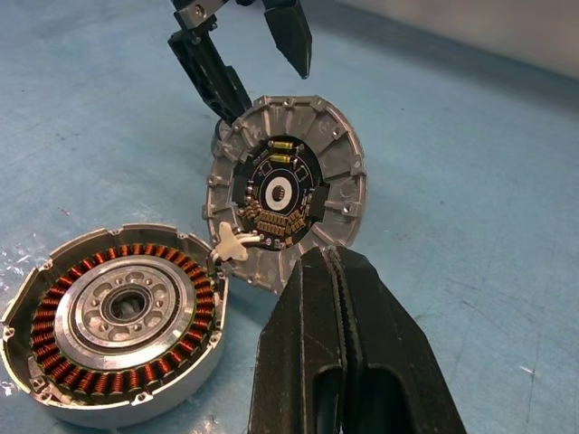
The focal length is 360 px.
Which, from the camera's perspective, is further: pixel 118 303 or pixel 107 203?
pixel 107 203

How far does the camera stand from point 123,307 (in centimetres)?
17.7

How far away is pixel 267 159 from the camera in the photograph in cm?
17.8

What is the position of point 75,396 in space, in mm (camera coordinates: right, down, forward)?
(-83, 71, 142)

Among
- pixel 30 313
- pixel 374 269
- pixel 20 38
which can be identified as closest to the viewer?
pixel 374 269

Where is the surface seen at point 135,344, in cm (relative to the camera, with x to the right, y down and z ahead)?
(-6.4, 5.5, 15.4)

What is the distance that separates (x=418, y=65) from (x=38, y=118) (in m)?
0.440

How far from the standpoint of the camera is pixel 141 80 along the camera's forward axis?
371 mm

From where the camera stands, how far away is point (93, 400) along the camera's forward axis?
0.471 ft

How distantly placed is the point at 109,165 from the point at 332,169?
200 millimetres

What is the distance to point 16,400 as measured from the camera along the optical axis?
16.3cm

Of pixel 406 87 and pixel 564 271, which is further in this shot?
pixel 406 87

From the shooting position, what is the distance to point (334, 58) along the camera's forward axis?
1.514ft

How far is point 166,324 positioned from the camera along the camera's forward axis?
0.532ft

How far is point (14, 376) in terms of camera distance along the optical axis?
0.135 m

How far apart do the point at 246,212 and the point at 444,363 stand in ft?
0.445

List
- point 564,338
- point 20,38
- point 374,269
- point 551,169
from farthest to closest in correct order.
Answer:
point 20,38 > point 551,169 > point 564,338 > point 374,269

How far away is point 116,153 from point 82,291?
5.96 inches

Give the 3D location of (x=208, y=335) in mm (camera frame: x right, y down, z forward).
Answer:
(-35, 56, 169)

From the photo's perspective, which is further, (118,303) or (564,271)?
(564,271)

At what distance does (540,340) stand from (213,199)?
0.684 feet

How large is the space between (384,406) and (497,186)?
1.003 feet

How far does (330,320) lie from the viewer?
0.070m
